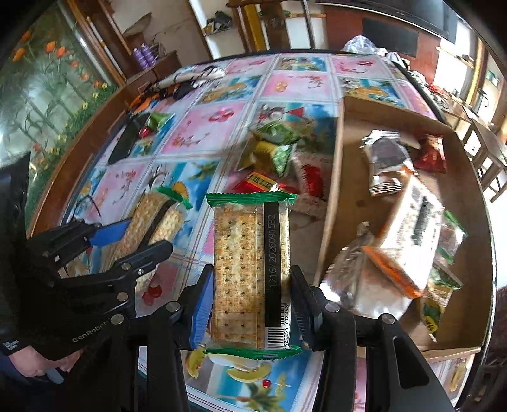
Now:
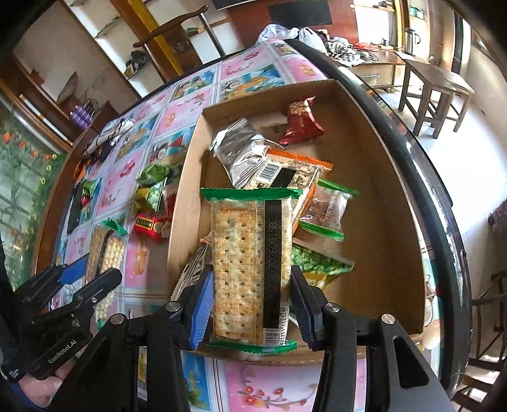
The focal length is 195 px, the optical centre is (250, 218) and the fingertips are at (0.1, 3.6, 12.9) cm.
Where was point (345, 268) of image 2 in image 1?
[457, 287]
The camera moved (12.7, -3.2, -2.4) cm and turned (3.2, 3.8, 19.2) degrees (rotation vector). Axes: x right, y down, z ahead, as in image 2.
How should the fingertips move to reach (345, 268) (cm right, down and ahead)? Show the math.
Same point in image 1: (457, 287)
Lens distortion: too large to triangulate
Depth by eye ~ 12.5 cm
Right of the camera ~ 6.9 cm
Down from the camera ~ 3.6 cm
Offset = (right, down, depth) - fingertips = (6.9, 3.6, 12.5) - (0.1, 3.6, 12.9) = (6.8, 0.0, -0.4) cm
Between the fingers? no
